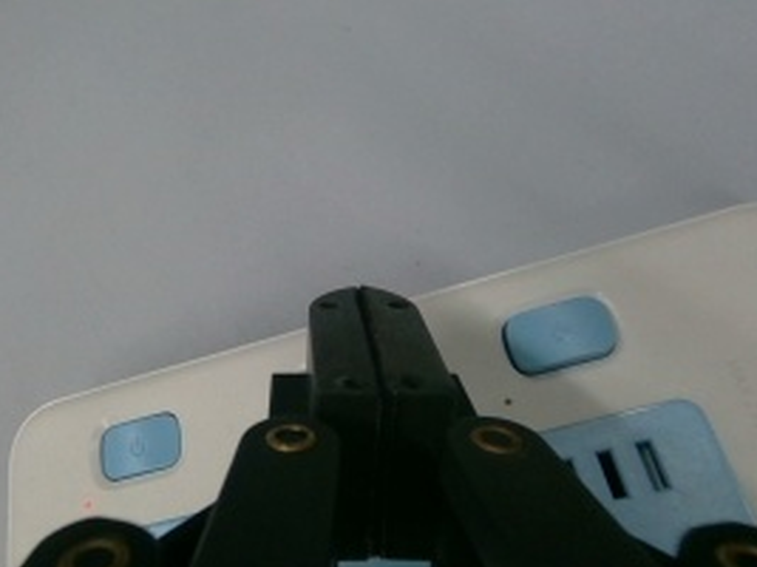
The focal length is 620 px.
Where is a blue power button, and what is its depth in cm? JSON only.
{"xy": [137, 449], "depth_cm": 12.6}
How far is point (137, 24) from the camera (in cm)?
22.2
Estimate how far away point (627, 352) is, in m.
0.107
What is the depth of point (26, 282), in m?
0.191
